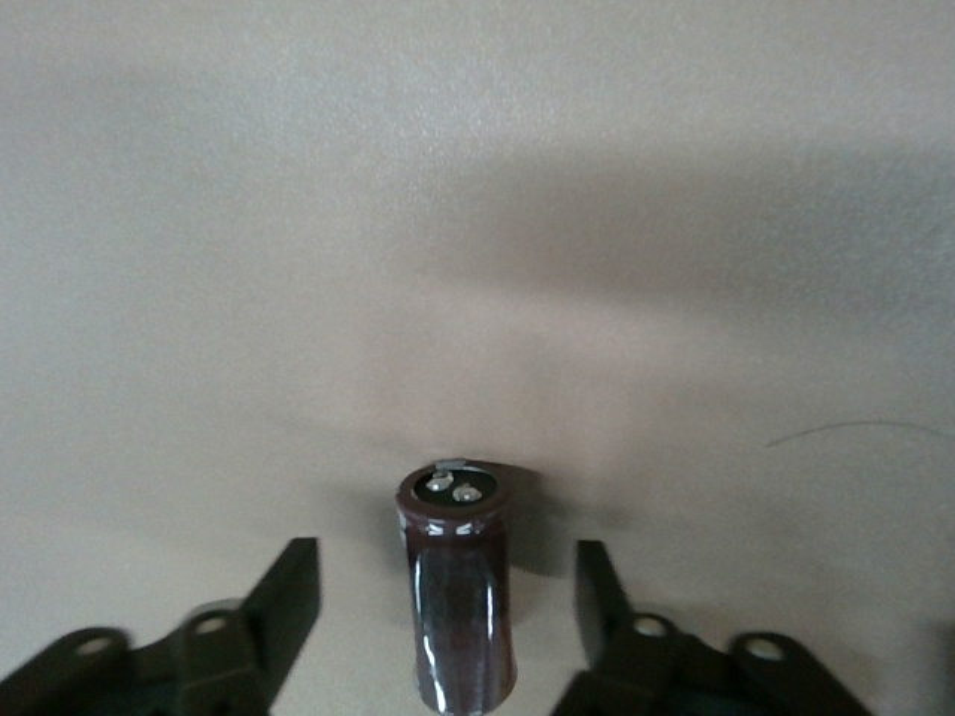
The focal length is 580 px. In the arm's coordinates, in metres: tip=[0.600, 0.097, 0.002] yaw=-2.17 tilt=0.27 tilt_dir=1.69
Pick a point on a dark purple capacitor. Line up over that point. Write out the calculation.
Dark purple capacitor: at (452, 503)
Going straight down, the gripper lands at: (445, 583)
Error right in the image ≈ 0.007 m
Error up in the image ≈ 0.034 m
Image right, in the arm's axes = (cos(yaw), sin(yaw)) = (cos(-2.17), sin(-2.17)) = (-0.564, -0.826)
Image up, in the arm's axes = (-sin(yaw), cos(yaw)) = (0.826, -0.564)
Move = error right × image right + error up × image up = 0.007 × (-0.564, -0.826) + 0.034 × (0.826, -0.564) = (0.024, -0.025) m
Target = tip + move = (0.600, 0.097) + (0.024, -0.025) = (0.624, 0.072) m
Distance to move = √(0.024² + (-0.025)²) = 0.035 m
Lined up before moving (within 0.02 m)? 0.035 ≥ 0.02, so no
